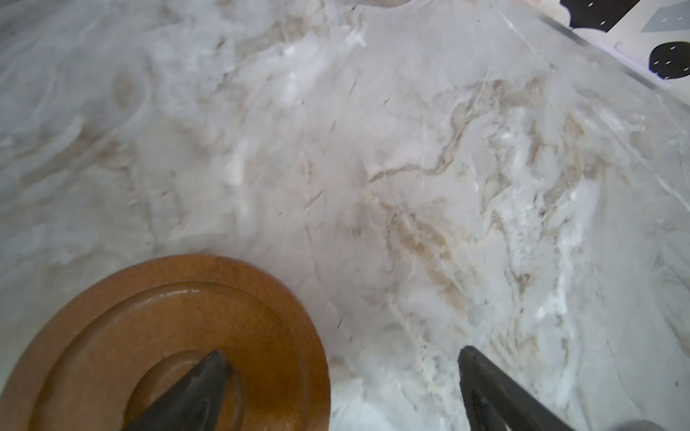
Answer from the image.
* **EE-frame vertical error the wooden disc:** Up: 2cm
* **the wooden disc lateral offset from jaws:** Left: 6cm
* **the wooden disc z-depth:** 9cm
